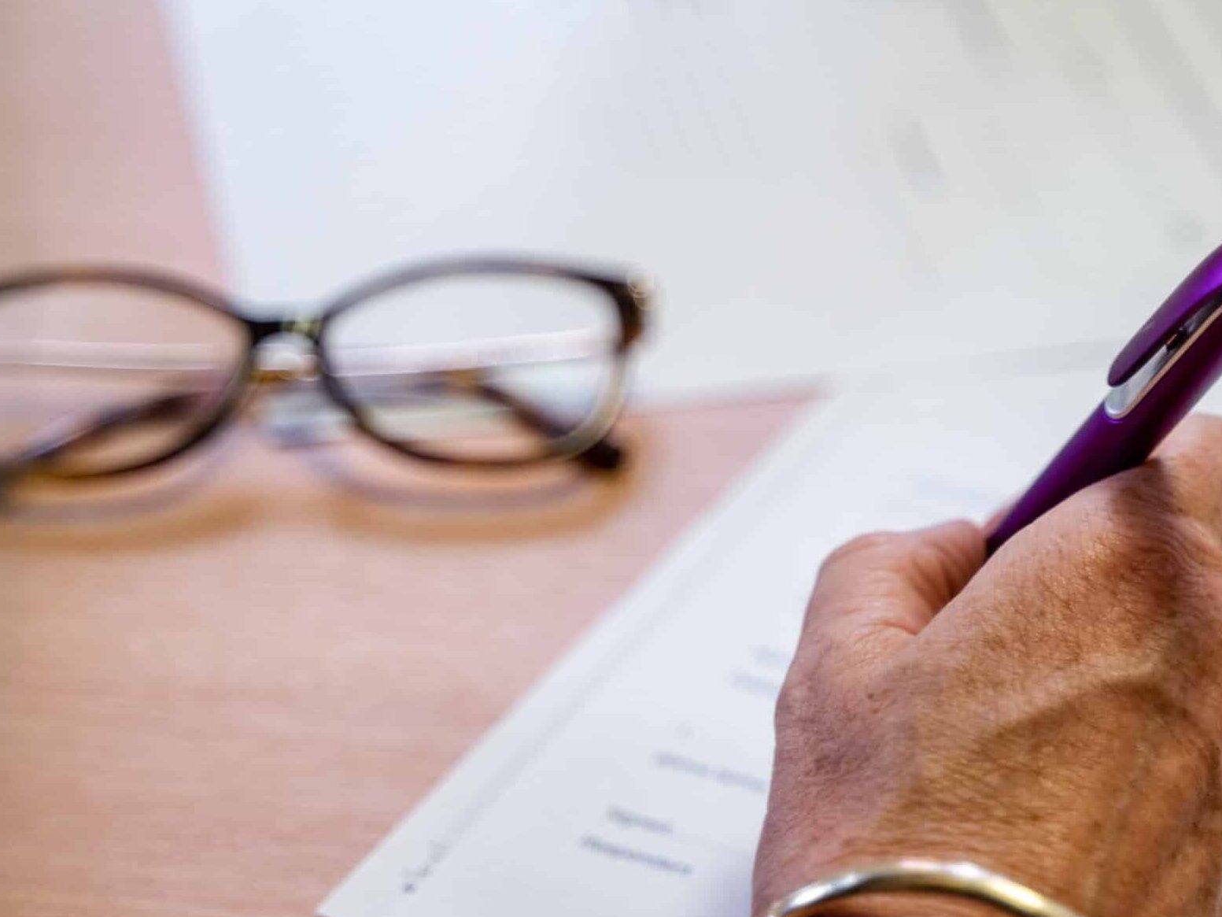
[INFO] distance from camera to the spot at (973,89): 55 centimetres.
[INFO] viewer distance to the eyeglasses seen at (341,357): 47 centimetres.
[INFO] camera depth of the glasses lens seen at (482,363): 47 centimetres.
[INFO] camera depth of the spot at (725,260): 50 centimetres.
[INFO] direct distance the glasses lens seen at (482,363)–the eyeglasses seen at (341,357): 3 centimetres.
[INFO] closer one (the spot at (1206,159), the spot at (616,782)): The spot at (616,782).
